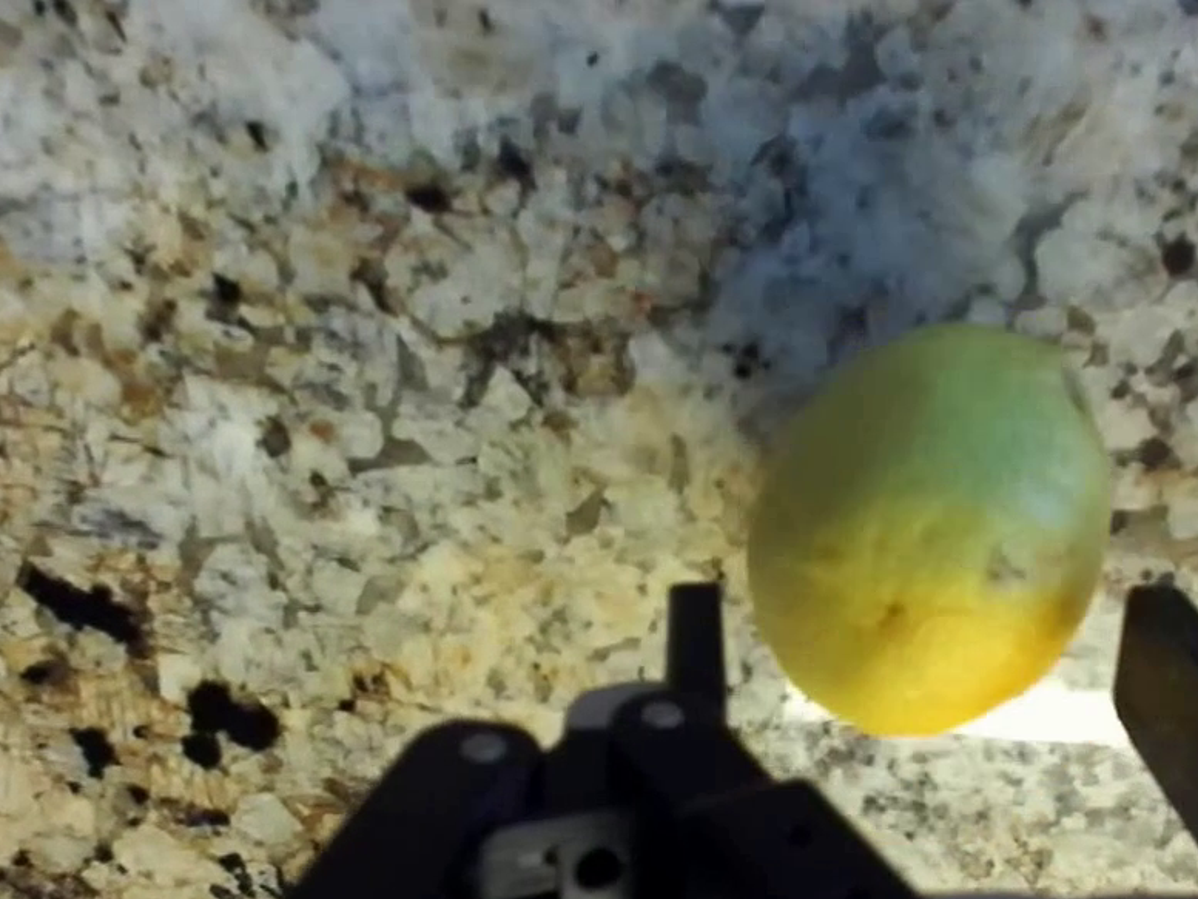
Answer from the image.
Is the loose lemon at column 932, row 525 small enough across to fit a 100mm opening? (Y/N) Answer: Y
